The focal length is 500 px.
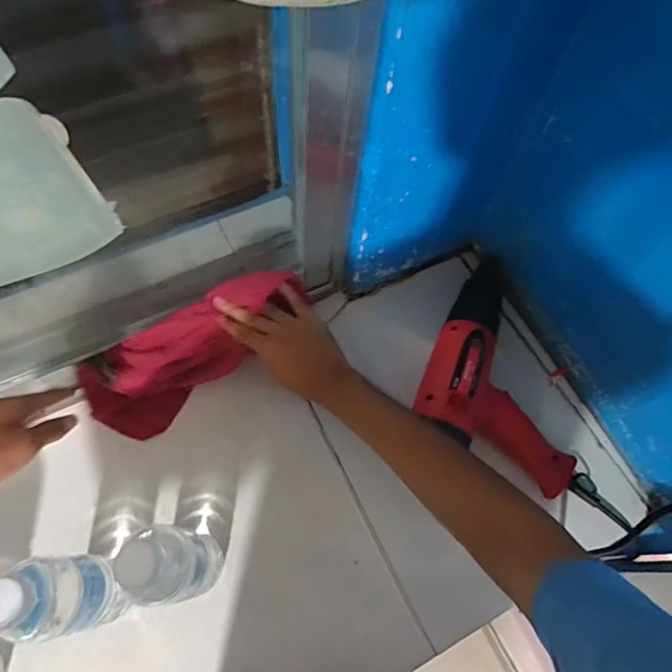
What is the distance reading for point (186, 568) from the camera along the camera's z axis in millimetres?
402

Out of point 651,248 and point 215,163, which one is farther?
point 215,163

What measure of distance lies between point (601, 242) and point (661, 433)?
212 mm

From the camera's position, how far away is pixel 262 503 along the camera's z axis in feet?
1.789

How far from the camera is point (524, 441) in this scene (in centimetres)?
54.8

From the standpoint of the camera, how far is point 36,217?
0.372 meters

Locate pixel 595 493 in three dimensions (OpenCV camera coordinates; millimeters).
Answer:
(288, 176, 557)

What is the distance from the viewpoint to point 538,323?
64.2 cm

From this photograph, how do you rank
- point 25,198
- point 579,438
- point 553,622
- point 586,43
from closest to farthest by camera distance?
point 553,622
point 25,198
point 586,43
point 579,438

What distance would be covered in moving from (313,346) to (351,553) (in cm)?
22.5

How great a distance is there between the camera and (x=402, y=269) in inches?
26.23

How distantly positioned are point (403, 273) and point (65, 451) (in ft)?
1.518

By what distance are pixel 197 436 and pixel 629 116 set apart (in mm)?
530

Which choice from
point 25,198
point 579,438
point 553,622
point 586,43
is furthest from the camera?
point 579,438

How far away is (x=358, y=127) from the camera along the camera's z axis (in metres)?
0.422

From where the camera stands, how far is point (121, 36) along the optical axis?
592 mm

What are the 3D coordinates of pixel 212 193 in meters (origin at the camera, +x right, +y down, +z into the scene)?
(-0.199, -0.229, 0.808)

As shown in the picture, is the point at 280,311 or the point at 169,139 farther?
the point at 169,139

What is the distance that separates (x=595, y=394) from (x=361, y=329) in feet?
0.953

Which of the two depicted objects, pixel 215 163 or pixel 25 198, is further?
pixel 215 163

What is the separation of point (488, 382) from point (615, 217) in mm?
215

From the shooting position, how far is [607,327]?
1.777ft

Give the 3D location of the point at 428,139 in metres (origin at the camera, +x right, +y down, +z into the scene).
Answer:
(0.087, -0.183, 0.468)
